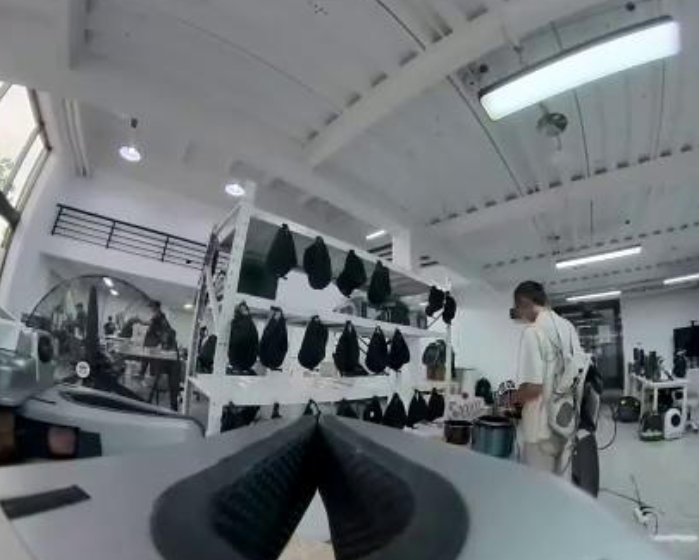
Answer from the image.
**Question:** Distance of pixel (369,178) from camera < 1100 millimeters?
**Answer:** No.

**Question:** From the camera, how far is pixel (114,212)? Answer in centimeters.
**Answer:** 449.4 centimeters.

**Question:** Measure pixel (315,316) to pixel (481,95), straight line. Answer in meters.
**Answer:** 1.539 meters.

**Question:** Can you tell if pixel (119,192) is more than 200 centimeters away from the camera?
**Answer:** Yes.

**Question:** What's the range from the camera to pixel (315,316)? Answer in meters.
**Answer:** 1.305 meters.

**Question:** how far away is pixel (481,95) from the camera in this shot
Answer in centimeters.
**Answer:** 123.7 centimeters.

